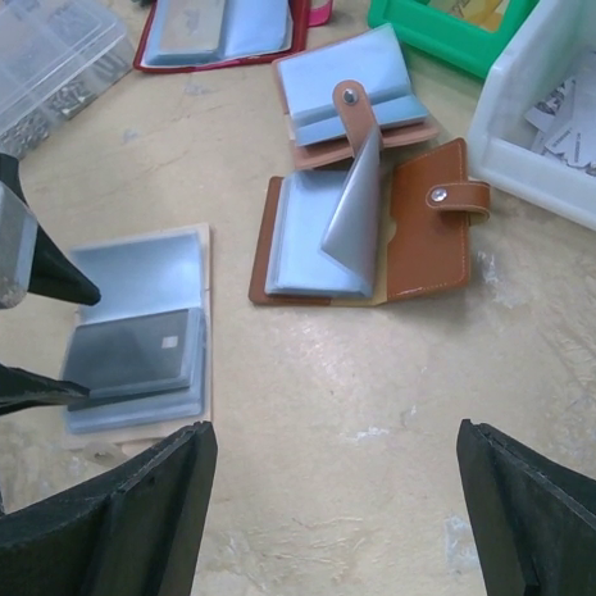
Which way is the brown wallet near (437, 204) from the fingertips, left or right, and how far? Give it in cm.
6 centimetres to the right

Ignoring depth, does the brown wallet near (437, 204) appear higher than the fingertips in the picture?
yes

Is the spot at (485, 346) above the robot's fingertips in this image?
yes

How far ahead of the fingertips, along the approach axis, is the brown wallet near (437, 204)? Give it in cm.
21 centimetres

